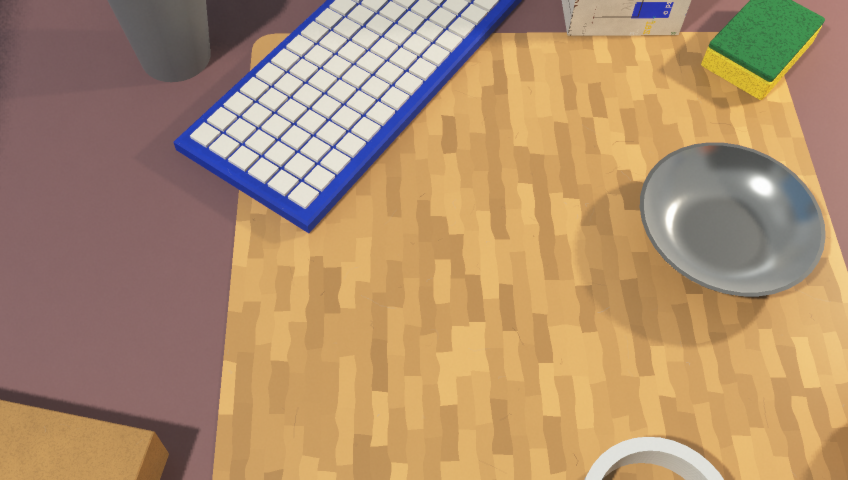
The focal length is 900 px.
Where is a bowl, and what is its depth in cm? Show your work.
Position in the image: (732, 219)
Edges: (641, 193), (823, 245)
Apparent size = √((823 − 641)² + (245 − 193)²) = 189 px
Physical size ≈ 13.0 cm
Distance = focal length × physical size / apparent size = 900 × 13.0 / 189 = 61.9 cm
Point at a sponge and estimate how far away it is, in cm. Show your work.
Position in the image: (762, 44)
Edges: (734, 16), (791, 66)
Apparent size = √((791 − 734)² + (66 − 16)²) = 76 px
Physical size ≈ 6.3 cm
Distance = focal length × physical size / apparent size = 900 × 6.3 / 76 = 74.6 cm
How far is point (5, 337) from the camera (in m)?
0.61
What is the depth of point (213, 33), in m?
0.76
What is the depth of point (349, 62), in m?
0.73
